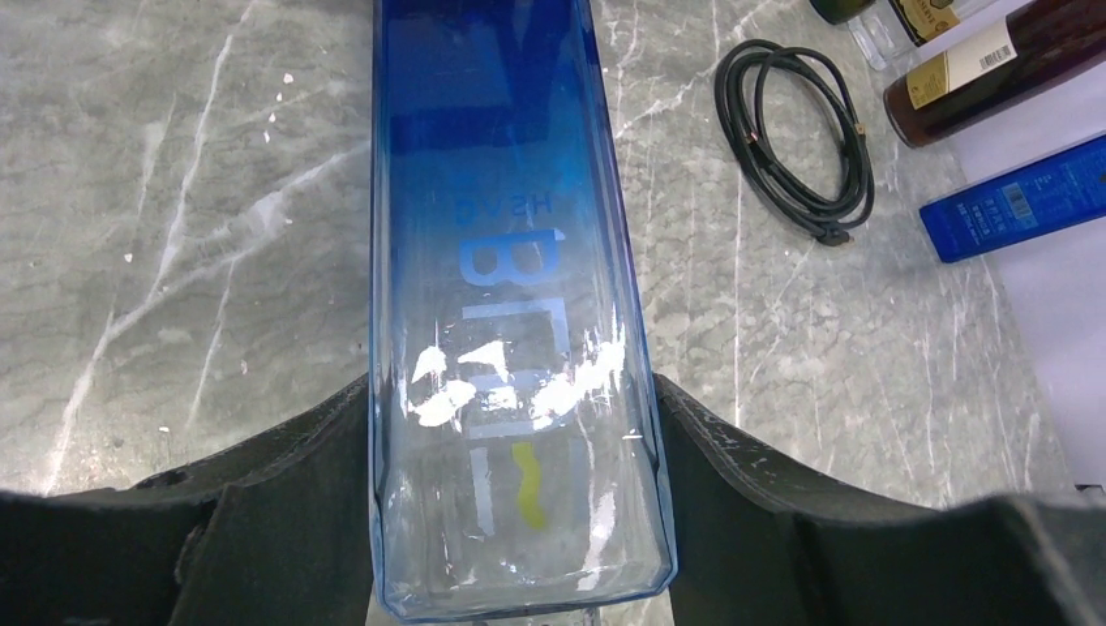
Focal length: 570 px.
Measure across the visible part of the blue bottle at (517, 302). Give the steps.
Real size ≈ 6.0 cm
Edge pixels: (371, 313), (636, 294)
Size in pixels = √((636 − 371)² + (313 − 294)²) = 266 px
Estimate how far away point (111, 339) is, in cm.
17.5
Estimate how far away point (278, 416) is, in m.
0.195
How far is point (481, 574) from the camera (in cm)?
10.7
